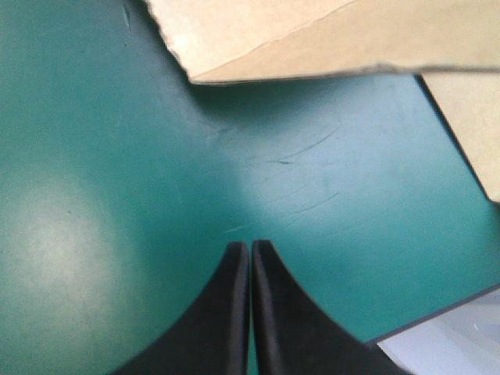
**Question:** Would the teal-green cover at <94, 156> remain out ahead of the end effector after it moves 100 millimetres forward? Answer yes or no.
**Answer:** no

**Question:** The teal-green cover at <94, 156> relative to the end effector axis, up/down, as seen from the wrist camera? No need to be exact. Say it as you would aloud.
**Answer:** twenty millimetres up

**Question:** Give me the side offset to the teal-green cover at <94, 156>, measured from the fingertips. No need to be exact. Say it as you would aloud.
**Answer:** sixty-four millimetres left

